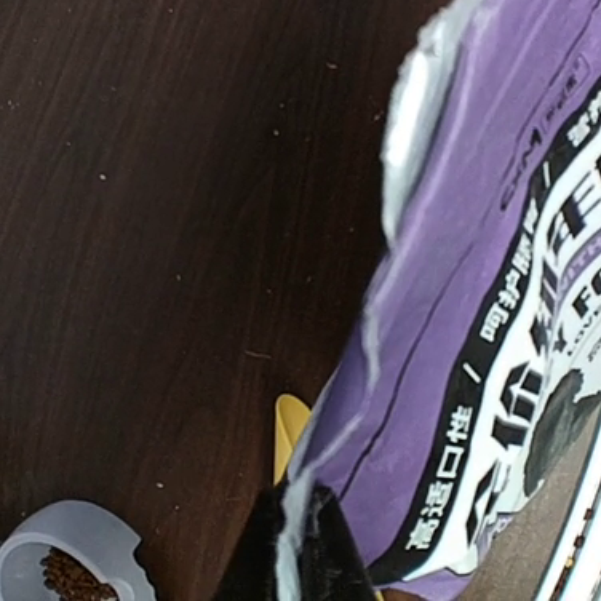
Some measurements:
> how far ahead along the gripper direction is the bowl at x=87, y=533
15.6 cm
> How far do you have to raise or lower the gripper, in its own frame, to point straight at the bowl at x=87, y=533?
down: 26.2 cm
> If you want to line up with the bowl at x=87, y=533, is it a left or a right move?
left
